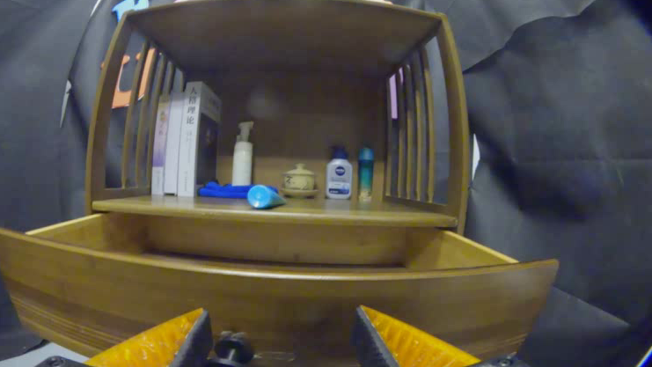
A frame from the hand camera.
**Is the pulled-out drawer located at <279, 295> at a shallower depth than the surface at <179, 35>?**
yep

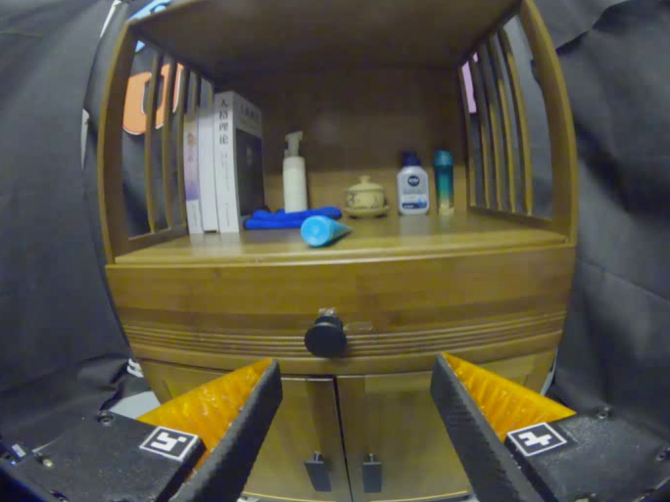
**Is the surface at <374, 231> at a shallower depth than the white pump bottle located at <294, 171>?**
yep

